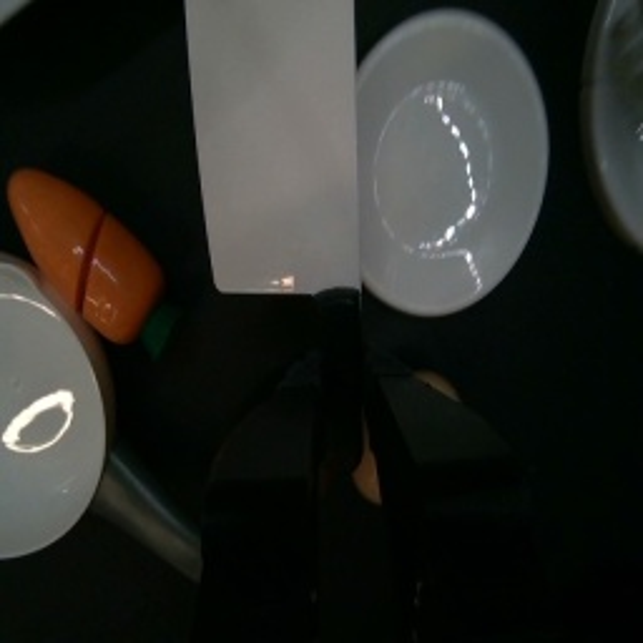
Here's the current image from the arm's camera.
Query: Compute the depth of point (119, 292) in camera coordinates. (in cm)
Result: 16.8 centimeters
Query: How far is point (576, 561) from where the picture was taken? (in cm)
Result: 24.5 centimeters
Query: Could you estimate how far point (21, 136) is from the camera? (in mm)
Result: 183 millimeters
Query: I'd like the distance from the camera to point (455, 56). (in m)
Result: 0.178 meters
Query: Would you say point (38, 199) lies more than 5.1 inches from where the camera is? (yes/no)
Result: yes
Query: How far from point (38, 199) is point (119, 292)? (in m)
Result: 0.043 meters
